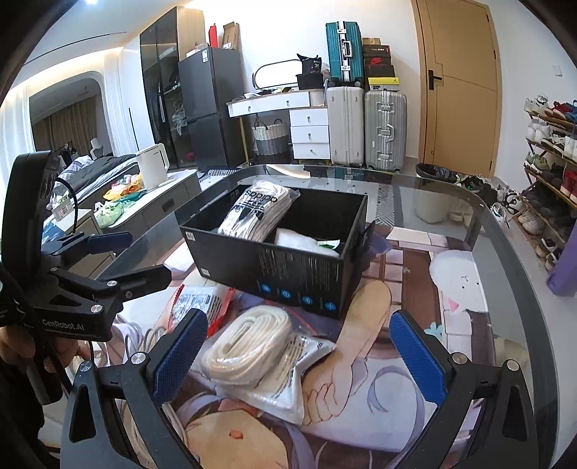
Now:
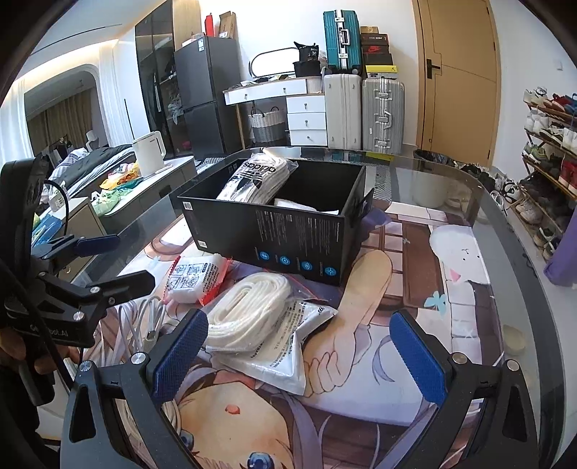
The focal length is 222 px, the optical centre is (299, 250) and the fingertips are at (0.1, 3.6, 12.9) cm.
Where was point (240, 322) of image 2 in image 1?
[243, 358]
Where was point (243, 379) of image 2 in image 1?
[246, 407]
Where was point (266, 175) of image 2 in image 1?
[268, 205]
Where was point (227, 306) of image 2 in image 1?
[230, 339]
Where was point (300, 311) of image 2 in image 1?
[300, 345]
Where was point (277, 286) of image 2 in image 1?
[279, 322]
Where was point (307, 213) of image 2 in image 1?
[307, 254]
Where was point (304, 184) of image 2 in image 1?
[306, 211]
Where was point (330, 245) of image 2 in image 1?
[330, 283]
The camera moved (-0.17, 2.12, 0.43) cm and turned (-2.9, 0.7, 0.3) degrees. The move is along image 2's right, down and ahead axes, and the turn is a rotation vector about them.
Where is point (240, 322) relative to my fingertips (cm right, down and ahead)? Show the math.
Same point in image 1: (243, 358)
Lens distortion: too large to triangulate
Depth ≈ 14.0 cm
Right of the camera ≈ -4.0 cm
Down from the camera ≈ 4.9 cm
From the fingertips = (right, down, depth) - fingertips = (-4.0, 4.9, 14.0) - (0.1, 3.6, 12.9) = (-4.1, 1.3, 1.1) cm
Between the fingers? maybe
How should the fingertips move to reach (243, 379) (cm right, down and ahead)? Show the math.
Same point in image 1: (246, 407)
Lens distortion: too large to triangulate
Depth ≈ 13.7 cm
Right of the camera ≈ -4.0 cm
Down from the camera ≈ 9.3 cm
From the fingertips = (right, down, depth) - fingertips = (-4.0, 9.3, 13.7) - (0.1, 3.6, 12.9) = (-4.1, 5.7, 0.8) cm
Between the fingers? no
